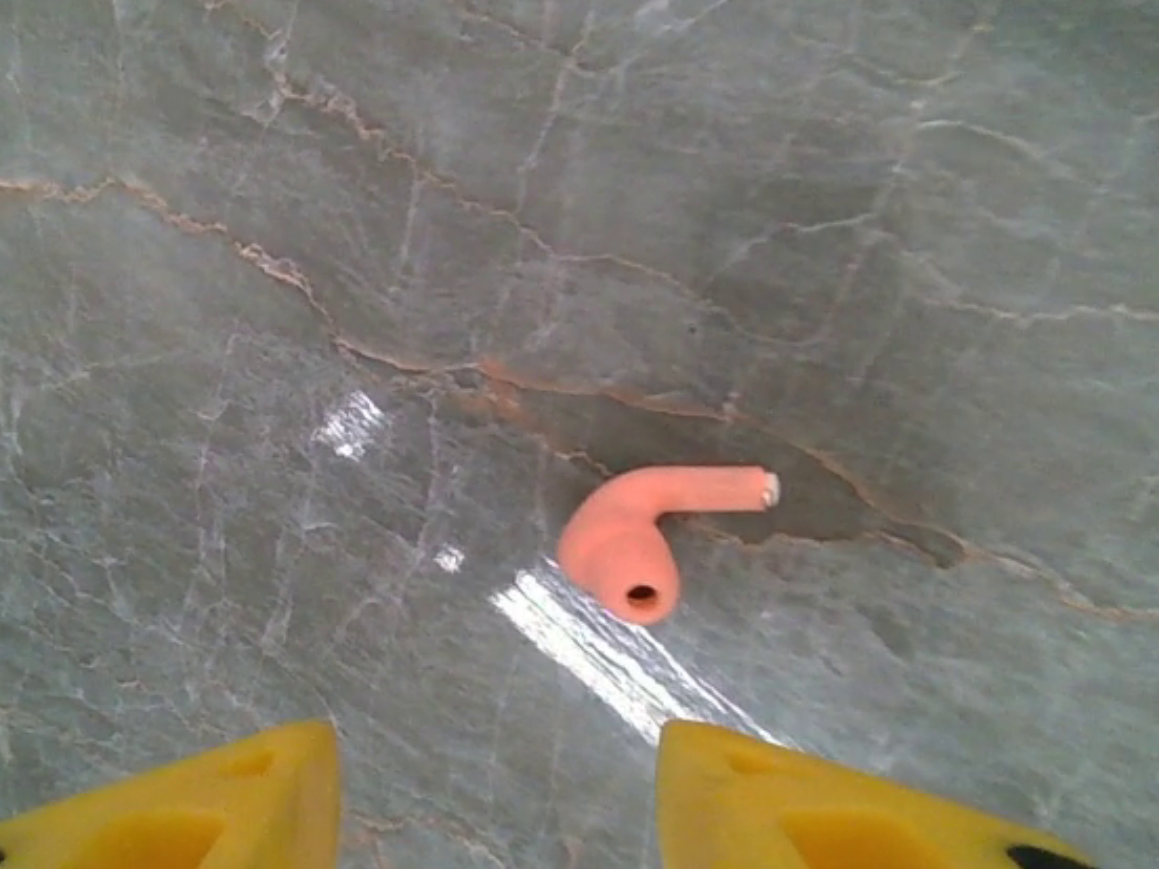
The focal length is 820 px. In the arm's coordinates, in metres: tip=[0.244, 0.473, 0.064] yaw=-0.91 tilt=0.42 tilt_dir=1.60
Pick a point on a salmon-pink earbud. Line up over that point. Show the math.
Salmon-pink earbud: at (616, 557)
Where the gripper would land: (586, 619)
Error right in the picture ≈ 0.008 m
Error up in the picture ≈ 0.017 m
Picture right, in the arm's axes = (cos(yaw), sin(yaw)) = (cos(-0.91), sin(-0.91)) = (0.614, -0.790)
Picture up, in the arm's axes = (-sin(yaw), cos(yaw)) = (0.790, 0.614)
Move = error right × picture right + error up × picture up = 0.008 × (0.614, -0.790) + 0.017 × (0.790, 0.614) = (0.018, 0.004) m
New position = tip + move = (0.244, 0.473) + (0.018, 0.004) = (0.262, 0.477) m
Distance to move = √(0.018² + 0.004²) = 0.018 m
Lined up already (within 0.02 m)? 0.018 < 0.02, so yes
